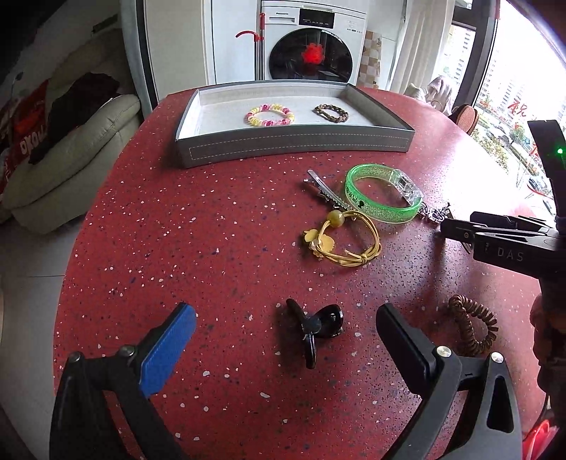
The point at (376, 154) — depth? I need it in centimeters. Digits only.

23.8

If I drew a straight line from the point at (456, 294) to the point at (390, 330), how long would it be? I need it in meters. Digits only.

0.107

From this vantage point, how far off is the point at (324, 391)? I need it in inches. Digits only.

4.0

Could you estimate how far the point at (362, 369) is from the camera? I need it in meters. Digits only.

0.109

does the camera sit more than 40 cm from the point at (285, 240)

No

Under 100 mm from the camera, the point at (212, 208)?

No

